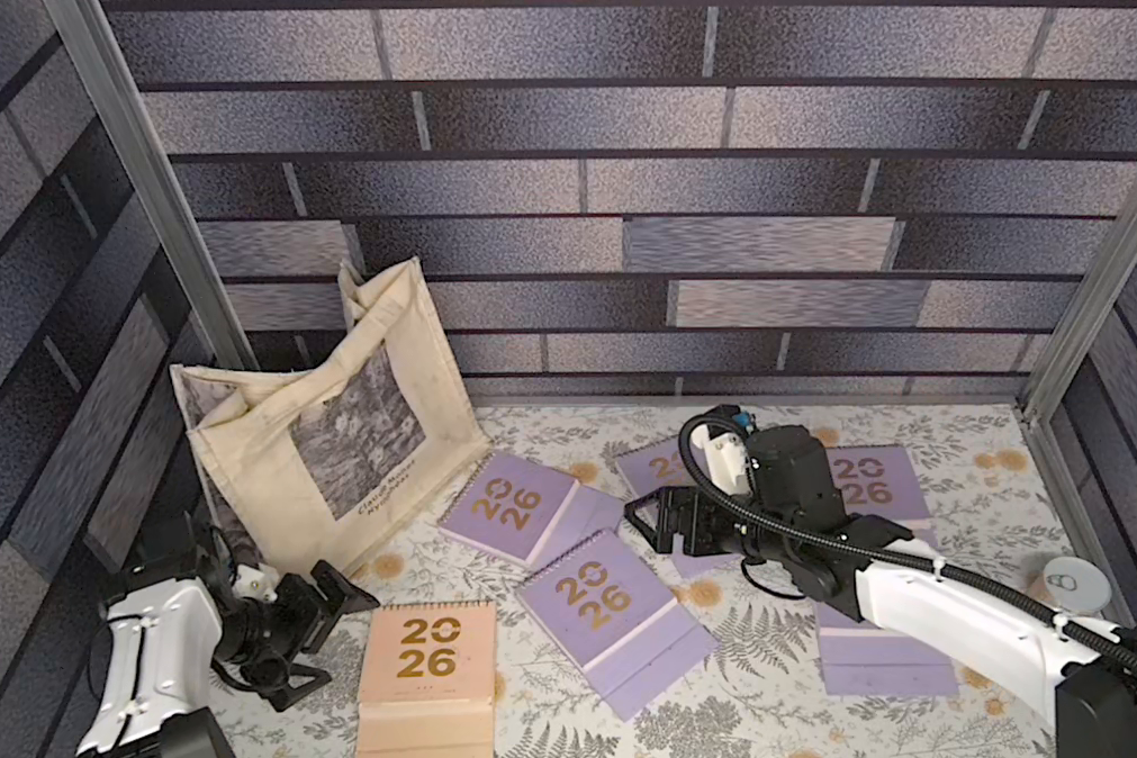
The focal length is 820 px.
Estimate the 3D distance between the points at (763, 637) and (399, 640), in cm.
43.4
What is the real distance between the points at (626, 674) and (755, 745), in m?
0.163
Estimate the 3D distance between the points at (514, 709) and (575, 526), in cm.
26.2
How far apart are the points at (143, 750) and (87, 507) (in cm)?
52.1
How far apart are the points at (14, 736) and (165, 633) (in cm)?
36.7
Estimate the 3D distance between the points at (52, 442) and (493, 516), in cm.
49.3
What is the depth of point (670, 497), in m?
0.773
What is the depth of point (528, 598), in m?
1.002
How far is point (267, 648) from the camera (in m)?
0.735
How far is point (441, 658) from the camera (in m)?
0.950
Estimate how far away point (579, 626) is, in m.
0.981
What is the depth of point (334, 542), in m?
0.999
